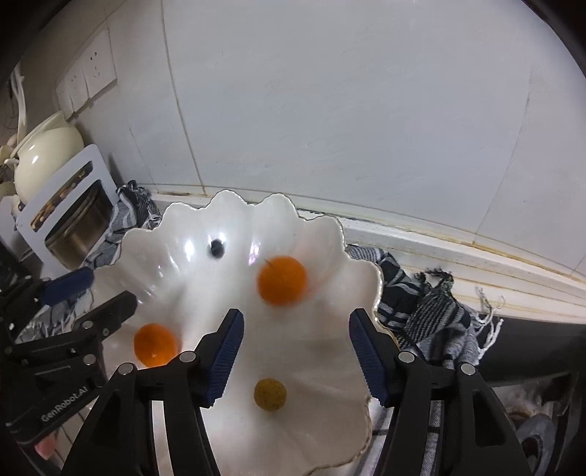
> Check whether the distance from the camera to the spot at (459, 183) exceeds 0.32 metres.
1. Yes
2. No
2. No
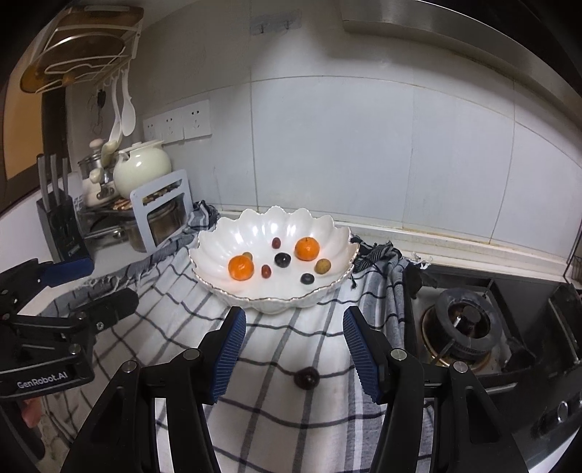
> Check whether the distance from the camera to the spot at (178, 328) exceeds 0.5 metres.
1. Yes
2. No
2. No
